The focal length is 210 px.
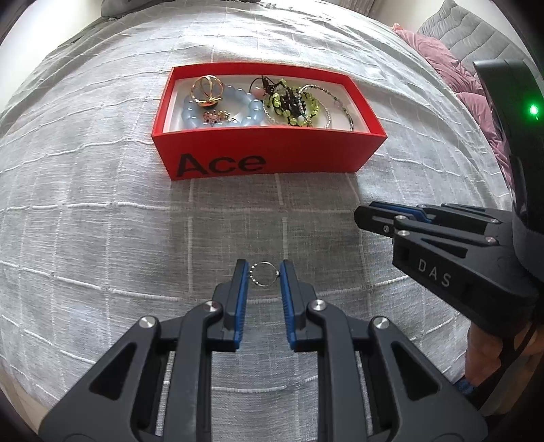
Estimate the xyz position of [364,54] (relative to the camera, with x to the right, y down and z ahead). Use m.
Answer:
(0.235, -0.373, 0.340)

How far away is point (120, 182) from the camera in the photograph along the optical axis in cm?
15.3

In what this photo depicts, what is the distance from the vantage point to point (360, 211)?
0.152m

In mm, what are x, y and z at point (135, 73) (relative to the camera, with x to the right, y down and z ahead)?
(-188, -207, 212)

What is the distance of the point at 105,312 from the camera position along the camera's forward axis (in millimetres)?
115

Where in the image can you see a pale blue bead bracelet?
(253, 108)

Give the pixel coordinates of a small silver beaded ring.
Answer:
[264,274]

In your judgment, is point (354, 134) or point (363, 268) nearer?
point (354, 134)

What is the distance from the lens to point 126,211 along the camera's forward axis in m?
0.146

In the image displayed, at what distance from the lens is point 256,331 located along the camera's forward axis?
0.132 meters

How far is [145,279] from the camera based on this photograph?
0.132 metres

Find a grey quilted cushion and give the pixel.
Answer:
(476,30)

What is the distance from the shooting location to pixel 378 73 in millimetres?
308

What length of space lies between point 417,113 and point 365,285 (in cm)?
34.1

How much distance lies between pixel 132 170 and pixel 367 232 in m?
0.220

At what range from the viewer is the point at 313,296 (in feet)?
0.292

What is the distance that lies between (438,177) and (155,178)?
0.364 meters

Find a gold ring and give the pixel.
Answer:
(206, 90)

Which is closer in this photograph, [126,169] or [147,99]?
[126,169]

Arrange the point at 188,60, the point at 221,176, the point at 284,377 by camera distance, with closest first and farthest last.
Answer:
the point at 284,377
the point at 221,176
the point at 188,60

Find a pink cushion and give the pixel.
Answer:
(456,74)

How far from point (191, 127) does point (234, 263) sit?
105mm
